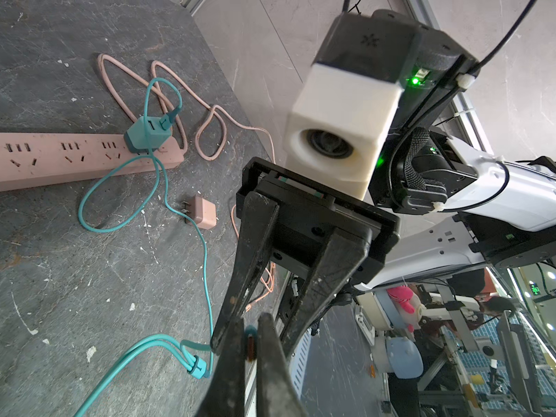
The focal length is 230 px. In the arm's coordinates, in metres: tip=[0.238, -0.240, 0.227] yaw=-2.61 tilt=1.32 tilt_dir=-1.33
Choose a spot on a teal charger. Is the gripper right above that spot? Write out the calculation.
Teal charger: at (150, 138)
Where the gripper would land: (65, 375)
Error right in the picture ≈ -0.032 m (as if seen from straight overhead; perspective puts the point's pixel right of the landing spot)
Error up in the picture ≈ 0.221 m
Picture right, in the arm's axes = (cos(yaw), sin(yaw)) = (cos(-2.61), sin(-2.61)) = (-0.862, -0.507)
Picture up, in the arm's axes = (-sin(yaw), cos(yaw)) = (0.507, -0.862)
Move = error right · picture right + error up · picture up = -0.032 · (-0.862, -0.507) + 0.221 · (0.507, -0.862) = (0.140, -0.174) m
New position = tip + move = (0.238, -0.240) + (0.140, -0.174) = (0.378, -0.414) m
Distance to move = √(0.140² + (-0.174)²) = 0.223 m
Lined up (within 0.02 m)? 0.223 ≥ 0.02, so no
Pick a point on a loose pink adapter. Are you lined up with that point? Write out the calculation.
Loose pink adapter: at (204, 212)
Where the gripper would land: (65, 375)
Error right in the picture ≈ 0.093 m
Error up in the picture ≈ 0.207 m
Picture right, in the arm's axes = (cos(yaw), sin(yaw)) = (cos(-2.61), sin(-2.61)) = (-0.862, -0.507)
Picture up, in the arm's axes = (-sin(yaw), cos(yaw)) = (0.507, -0.862)
Move = error right · picture right + error up · picture up = 0.093 · (-0.862, -0.507) + 0.207 · (0.507, -0.862) = (0.025, -0.226) m
New position = tip + move = (0.238, -0.240) + (0.025, -0.226) = (0.263, -0.466) m
Distance to move = √(0.025² + (-0.226)²) = 0.227 m
Lined up (within 0.02 m)? 0.227 ≥ 0.02, so no
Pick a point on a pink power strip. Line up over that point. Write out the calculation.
Pink power strip: at (63, 158)
Where the gripper would land: (65, 375)
Error right in the picture ≈ -0.090 m
Error up in the picture ≈ 0.162 m
Picture right, in the arm's axes = (cos(yaw), sin(yaw)) = (cos(-2.61), sin(-2.61)) = (-0.862, -0.507)
Picture up, in the arm's axes = (-sin(yaw), cos(yaw)) = (0.507, -0.862)
Move = error right · picture right + error up · picture up = -0.090 · (-0.862, -0.507) + 0.162 · (0.507, -0.862) = (0.160, -0.094) m
New position = tip + move = (0.238, -0.240) + (0.160, -0.094) = (0.398, -0.334) m
Distance to move = √(0.160² + (-0.094)²) = 0.186 m
Already lined up (within 0.02 m)? 0.186 ≥ 0.02, so no
